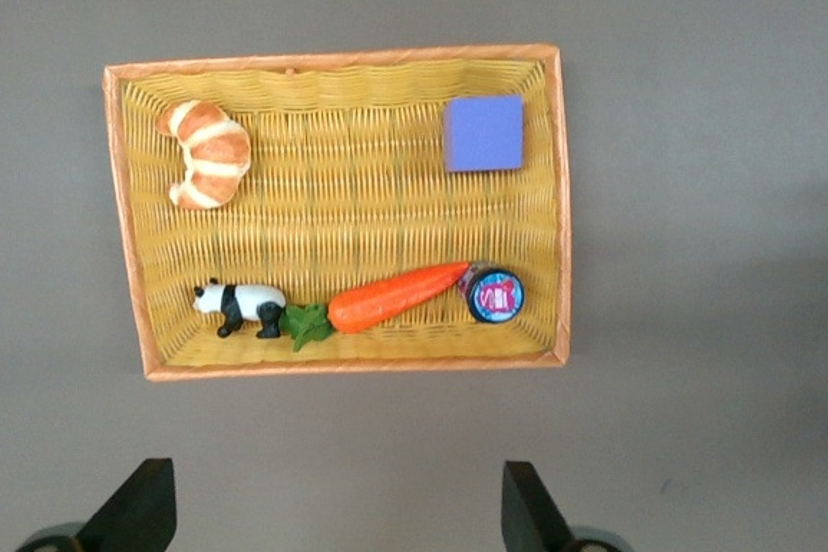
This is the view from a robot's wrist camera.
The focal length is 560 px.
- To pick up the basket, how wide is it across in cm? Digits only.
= 27.6
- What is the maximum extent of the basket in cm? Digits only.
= 39.4
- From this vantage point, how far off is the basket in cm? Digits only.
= 54.7
